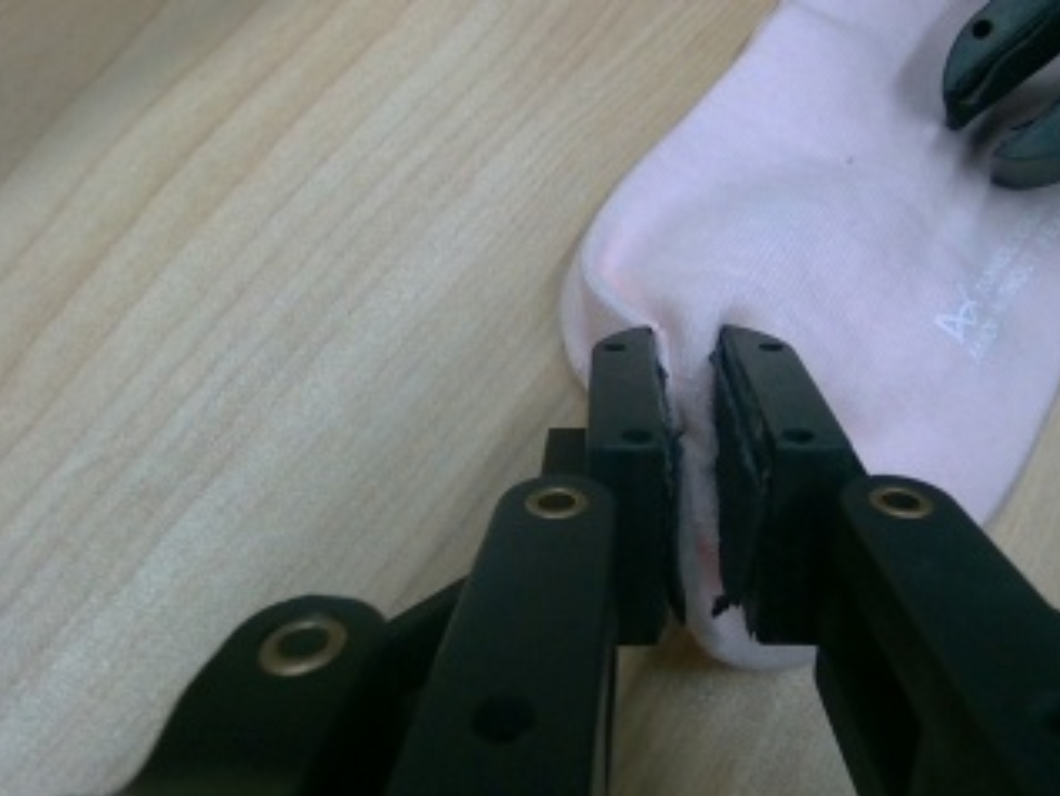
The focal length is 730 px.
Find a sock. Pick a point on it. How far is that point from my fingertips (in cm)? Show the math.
Where the fingertips would meet: at (700, 414), depth ≈ 11.2 cm
Sock: at (810, 222), depth ≈ 10.8 cm
Forward = object depth − fingertip depth = 10.8 − 11.2 = -0.4 cm
Right of the fingertips ≈ 1.6 cm
Down from the fingertips ≈ -2.9 cm
Total distance = √(forward² + right² + down²) = √((-0.4)² + 1.6² + (-2.9)²) = 3.3 cm
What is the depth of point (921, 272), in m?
0.113
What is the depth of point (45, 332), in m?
0.107
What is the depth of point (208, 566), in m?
0.100
